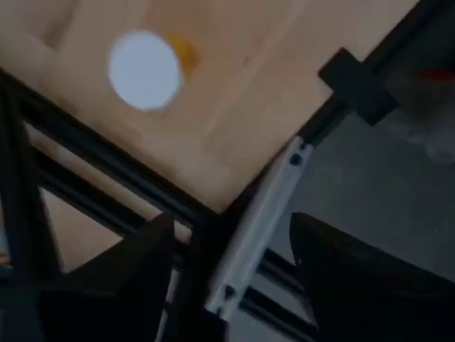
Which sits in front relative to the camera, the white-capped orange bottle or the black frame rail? The white-capped orange bottle
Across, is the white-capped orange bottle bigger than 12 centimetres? No
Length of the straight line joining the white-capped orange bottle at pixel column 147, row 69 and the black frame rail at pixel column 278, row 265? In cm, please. 22.0 centimetres
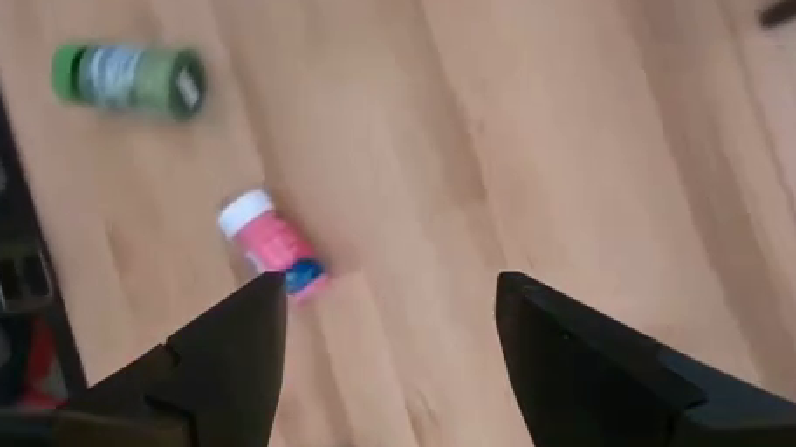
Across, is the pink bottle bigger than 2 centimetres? Yes
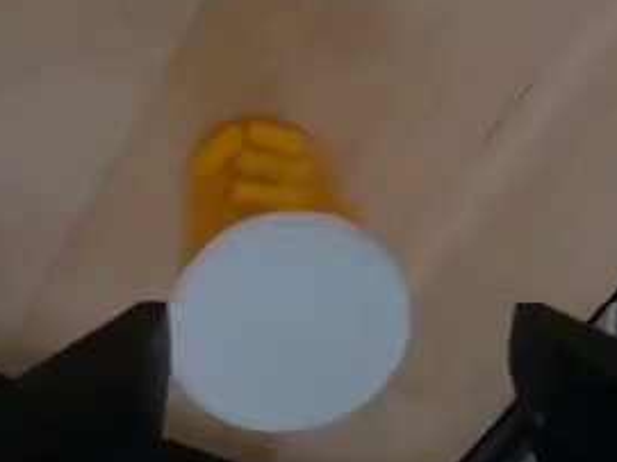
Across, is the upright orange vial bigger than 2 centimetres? Yes
